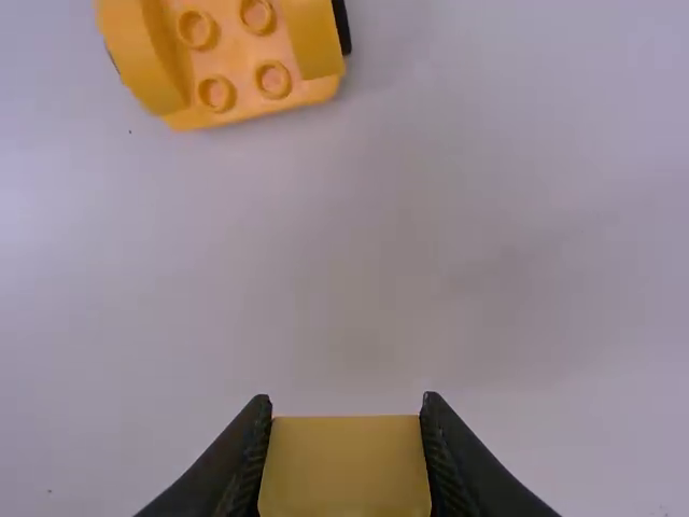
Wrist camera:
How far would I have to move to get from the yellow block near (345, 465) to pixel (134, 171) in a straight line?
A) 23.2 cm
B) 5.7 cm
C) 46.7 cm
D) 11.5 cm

D) 11.5 cm

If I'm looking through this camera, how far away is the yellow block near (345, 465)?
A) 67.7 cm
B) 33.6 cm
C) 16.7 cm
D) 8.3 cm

D) 8.3 cm

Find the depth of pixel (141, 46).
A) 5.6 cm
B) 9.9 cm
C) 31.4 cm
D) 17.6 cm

B) 9.9 cm

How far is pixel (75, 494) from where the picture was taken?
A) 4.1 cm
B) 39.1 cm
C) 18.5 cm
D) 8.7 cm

C) 18.5 cm

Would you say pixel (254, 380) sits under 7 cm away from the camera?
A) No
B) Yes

A) No

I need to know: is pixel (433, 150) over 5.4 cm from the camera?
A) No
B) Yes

B) Yes

